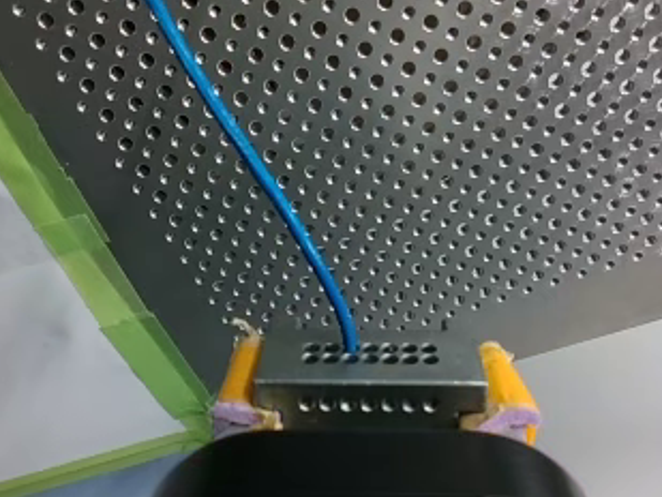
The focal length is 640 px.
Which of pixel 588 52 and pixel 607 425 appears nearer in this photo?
pixel 588 52

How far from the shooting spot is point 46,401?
0.549 metres

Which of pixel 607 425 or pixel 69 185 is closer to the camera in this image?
pixel 69 185

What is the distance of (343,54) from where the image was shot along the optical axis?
1.249 feet

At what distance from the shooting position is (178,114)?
40.3 centimetres

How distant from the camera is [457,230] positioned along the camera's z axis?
0.449 m

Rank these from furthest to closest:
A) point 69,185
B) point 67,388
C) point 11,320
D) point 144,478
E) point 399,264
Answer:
point 144,478
point 67,388
point 11,320
point 399,264
point 69,185

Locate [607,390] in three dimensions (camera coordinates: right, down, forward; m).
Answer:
(0.235, 0.121, 0.536)

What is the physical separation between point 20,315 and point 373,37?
1.094 ft

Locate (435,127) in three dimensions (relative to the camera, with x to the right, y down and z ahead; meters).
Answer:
(0.066, -0.076, 0.405)

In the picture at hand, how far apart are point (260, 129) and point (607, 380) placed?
35.2cm

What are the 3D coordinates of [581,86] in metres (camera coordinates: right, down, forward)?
(0.153, -0.098, 0.390)

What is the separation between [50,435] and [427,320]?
1.135ft

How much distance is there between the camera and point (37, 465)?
1.966 ft

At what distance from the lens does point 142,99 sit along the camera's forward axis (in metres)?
0.398

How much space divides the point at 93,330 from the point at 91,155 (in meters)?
0.150

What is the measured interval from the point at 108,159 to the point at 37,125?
44 mm

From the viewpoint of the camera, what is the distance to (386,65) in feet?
1.261

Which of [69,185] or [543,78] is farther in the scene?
[69,185]

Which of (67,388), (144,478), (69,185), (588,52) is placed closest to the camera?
(588,52)

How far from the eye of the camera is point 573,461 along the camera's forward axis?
587 mm

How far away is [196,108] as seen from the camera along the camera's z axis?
0.400m

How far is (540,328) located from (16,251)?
1.280 feet
